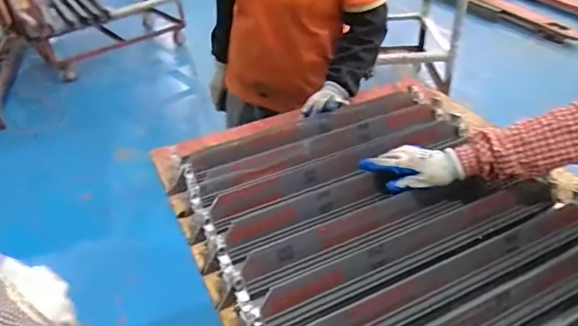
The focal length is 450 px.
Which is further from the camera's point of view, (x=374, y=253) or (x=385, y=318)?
(x=374, y=253)

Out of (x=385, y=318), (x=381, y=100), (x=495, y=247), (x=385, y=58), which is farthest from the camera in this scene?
(x=385, y=58)

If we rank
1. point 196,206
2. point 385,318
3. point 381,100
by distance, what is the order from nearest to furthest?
point 385,318, point 196,206, point 381,100

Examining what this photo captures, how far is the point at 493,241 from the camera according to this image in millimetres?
662

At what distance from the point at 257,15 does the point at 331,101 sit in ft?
0.890

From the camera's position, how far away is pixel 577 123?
684mm

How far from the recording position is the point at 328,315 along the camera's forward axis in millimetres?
604

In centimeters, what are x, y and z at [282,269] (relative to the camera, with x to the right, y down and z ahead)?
(-1.0, 15.6, 66.6)

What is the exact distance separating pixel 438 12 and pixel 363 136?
1909mm

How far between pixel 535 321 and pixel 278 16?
0.775 metres

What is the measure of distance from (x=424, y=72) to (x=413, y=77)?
0.075 meters

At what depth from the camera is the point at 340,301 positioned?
2.048ft

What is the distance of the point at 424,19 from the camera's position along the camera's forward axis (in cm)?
259.6

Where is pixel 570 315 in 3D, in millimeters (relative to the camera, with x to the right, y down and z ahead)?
(358, 195, 577)

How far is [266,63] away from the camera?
1.134 metres

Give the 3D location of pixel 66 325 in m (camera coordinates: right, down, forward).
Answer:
(-0.282, 0.206, 0.575)

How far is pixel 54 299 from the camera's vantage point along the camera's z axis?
55.4cm

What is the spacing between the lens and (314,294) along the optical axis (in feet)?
2.092

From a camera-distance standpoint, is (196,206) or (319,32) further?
(319,32)

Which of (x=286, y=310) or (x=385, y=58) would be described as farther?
(x=385, y=58)

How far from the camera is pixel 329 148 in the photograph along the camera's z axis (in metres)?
0.927

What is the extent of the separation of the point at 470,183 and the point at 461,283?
214 mm

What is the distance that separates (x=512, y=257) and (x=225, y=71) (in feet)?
3.031
